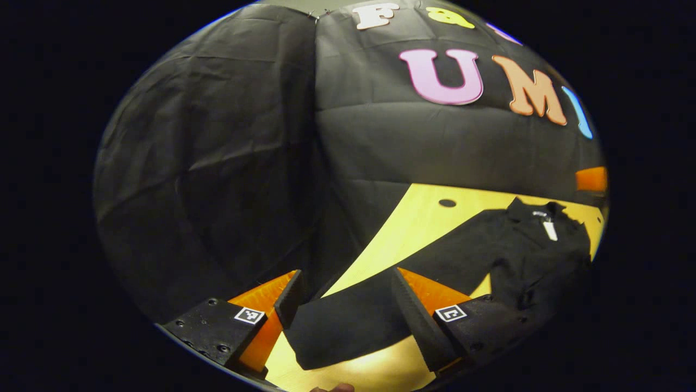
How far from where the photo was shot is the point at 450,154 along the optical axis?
509mm

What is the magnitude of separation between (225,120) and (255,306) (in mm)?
443

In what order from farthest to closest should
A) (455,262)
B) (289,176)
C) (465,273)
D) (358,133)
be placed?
(358,133) → (289,176) → (455,262) → (465,273)

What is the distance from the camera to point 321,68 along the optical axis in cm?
57.6

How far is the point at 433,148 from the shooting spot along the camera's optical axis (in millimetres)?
533

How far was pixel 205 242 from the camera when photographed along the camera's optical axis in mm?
288

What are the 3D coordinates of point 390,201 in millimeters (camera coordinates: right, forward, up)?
(178, 706, -15)

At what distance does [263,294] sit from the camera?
0.291 ft

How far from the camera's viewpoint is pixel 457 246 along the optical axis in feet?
0.774

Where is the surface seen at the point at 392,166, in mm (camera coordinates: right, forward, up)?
(172, 638, 137)

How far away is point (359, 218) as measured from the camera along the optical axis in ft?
2.714

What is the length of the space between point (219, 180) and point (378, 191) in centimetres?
58.4

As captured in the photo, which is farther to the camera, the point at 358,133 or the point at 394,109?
the point at 358,133

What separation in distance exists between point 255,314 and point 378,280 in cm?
17.6

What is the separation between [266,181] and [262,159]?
0.073 m

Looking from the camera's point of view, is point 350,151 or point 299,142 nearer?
point 299,142

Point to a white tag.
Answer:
(550,230)

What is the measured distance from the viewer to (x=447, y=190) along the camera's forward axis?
0.495 metres
